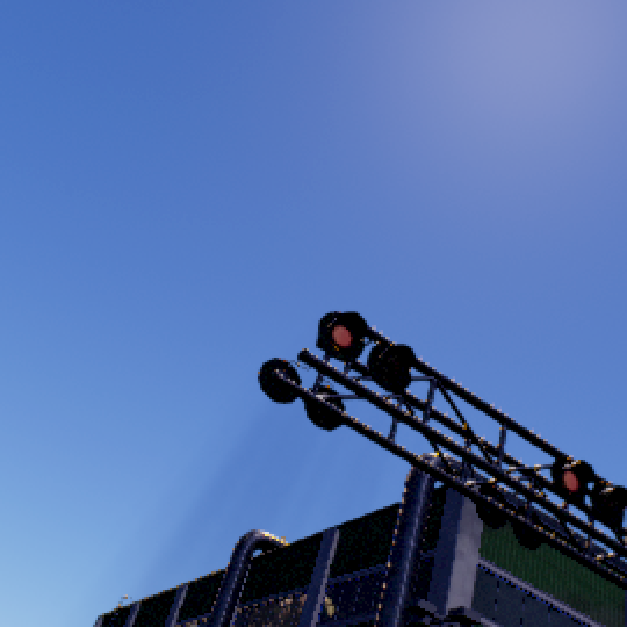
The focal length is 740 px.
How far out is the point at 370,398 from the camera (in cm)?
981

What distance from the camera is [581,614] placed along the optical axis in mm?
24921

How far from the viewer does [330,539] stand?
3025cm

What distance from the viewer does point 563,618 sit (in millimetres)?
24548

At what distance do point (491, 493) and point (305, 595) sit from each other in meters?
20.6

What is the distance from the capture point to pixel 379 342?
1036 cm

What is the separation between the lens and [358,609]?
86.3ft

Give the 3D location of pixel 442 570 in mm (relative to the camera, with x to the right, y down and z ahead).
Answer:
(4084, 8239, 22924)

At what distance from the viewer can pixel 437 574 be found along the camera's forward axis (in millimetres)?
22994

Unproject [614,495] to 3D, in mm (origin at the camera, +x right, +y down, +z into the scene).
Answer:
(4518, 2812, 10967)

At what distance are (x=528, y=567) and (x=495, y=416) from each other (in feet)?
52.5

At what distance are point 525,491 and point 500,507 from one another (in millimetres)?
804

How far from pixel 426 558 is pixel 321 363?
17010 millimetres

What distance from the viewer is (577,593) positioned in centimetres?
2522

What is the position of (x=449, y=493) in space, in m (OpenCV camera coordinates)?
(4.65, 6.31, 24.92)

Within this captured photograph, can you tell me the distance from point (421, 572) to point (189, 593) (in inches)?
849

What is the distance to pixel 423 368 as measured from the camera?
10.6 m
